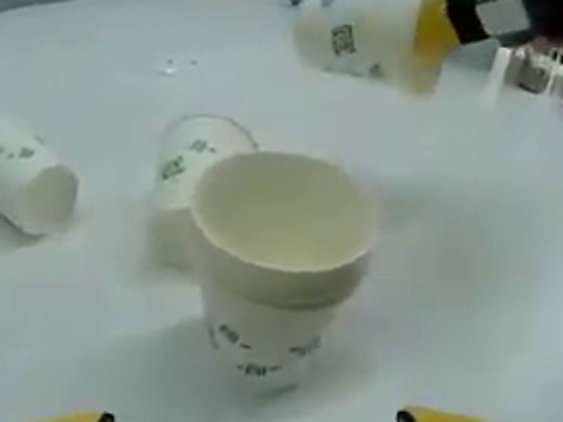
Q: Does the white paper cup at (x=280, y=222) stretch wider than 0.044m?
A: Yes
